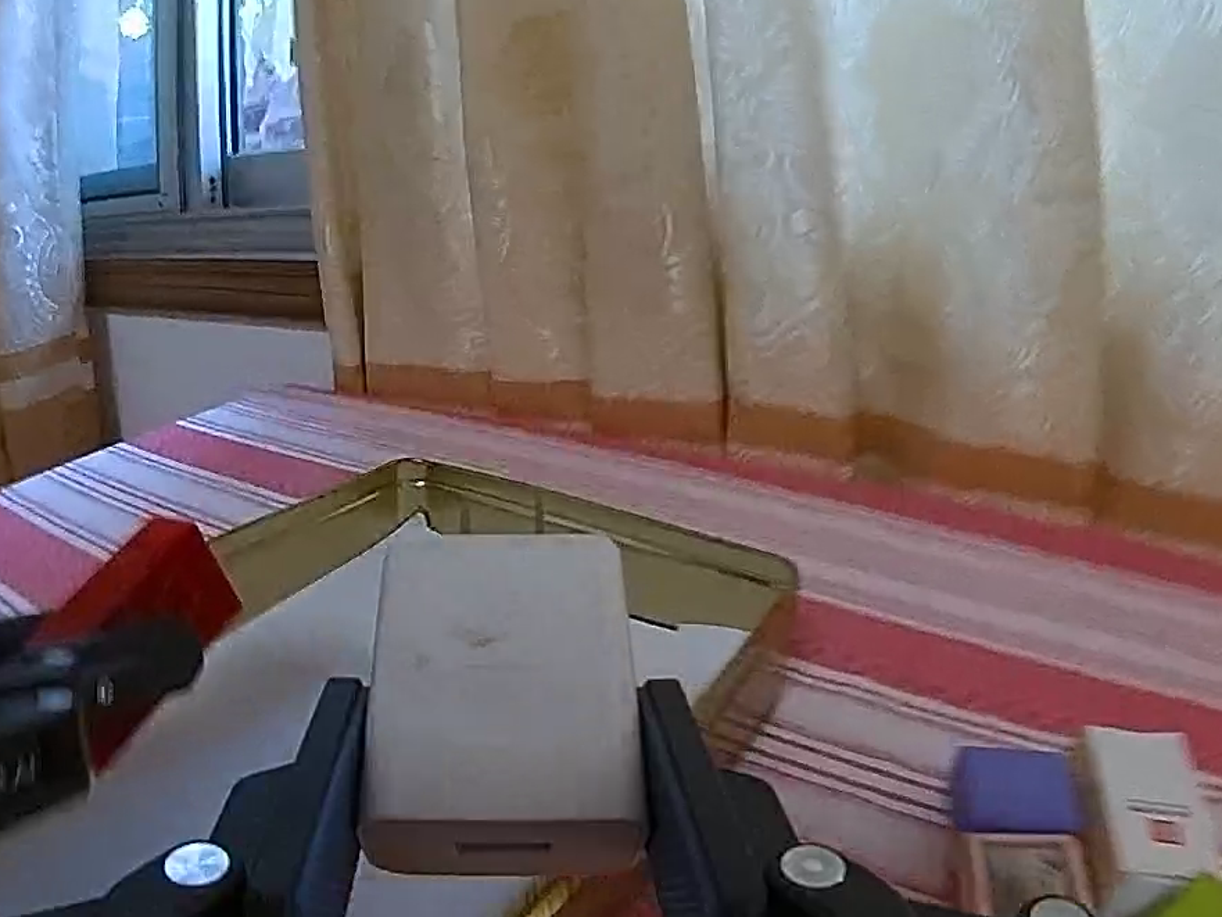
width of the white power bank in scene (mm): 35
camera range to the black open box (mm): no black open box visible
